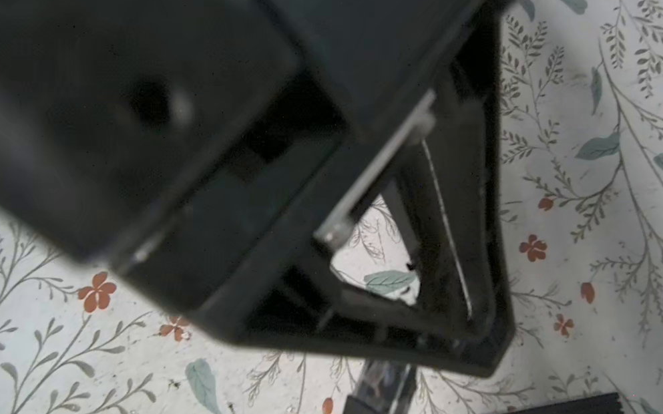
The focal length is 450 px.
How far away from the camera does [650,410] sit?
22.4 centimetres

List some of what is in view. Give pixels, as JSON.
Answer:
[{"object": "clear plug", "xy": [382, 380]}]

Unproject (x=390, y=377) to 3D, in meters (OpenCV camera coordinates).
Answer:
(0.013, 0.034, 0.095)

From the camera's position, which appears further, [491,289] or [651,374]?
[651,374]

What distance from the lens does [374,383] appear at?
96 mm

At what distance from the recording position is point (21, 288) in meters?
0.267

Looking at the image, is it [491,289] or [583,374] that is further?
[583,374]

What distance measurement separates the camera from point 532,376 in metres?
0.234

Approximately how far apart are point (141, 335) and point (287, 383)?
8.1 cm

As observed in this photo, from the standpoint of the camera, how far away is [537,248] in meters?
0.263

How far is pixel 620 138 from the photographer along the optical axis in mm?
293

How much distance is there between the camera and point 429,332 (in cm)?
8.7

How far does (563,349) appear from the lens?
239 mm

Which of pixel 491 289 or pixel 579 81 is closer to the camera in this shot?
pixel 491 289

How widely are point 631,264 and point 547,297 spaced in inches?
2.43

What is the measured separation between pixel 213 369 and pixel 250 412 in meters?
0.029

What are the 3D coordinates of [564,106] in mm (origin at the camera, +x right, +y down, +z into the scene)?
(168, -68, 305)

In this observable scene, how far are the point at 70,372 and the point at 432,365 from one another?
0.223 metres
